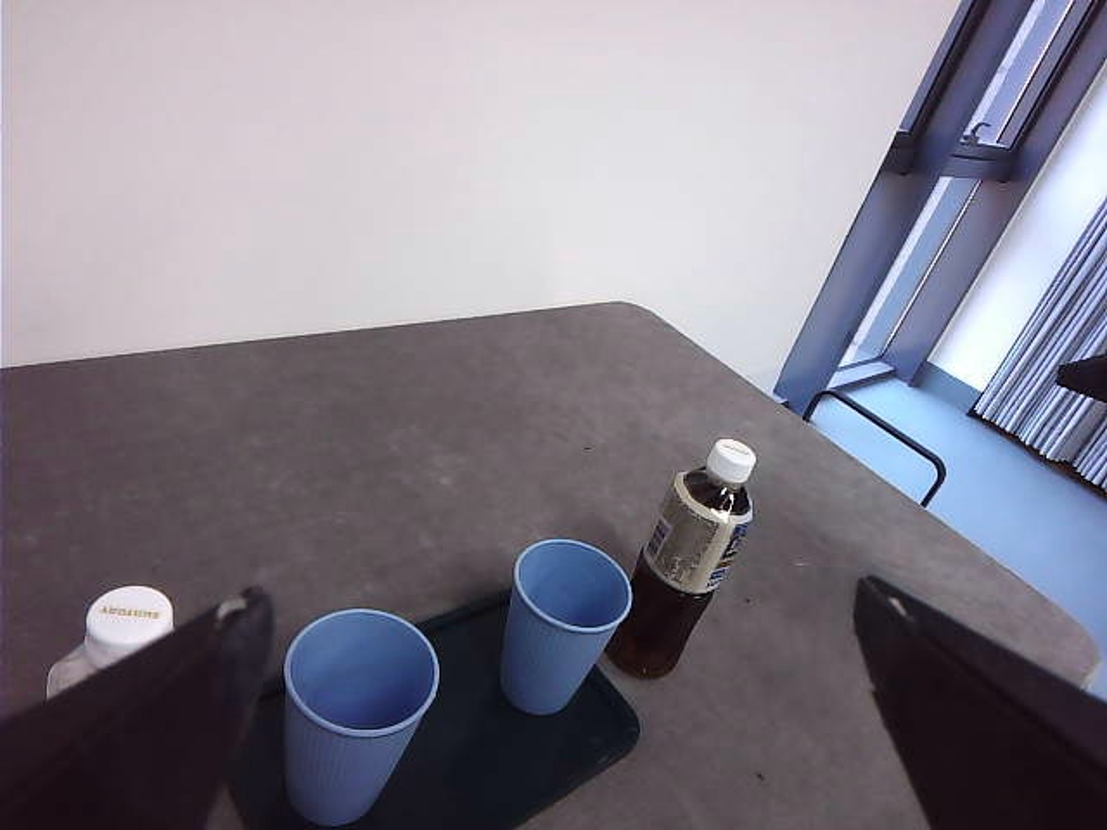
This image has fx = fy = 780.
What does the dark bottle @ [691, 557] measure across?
I'd estimate 2.5 inches.

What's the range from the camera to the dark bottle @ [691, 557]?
22.5 inches, roughly.

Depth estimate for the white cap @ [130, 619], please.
The depth is 12.0 inches.

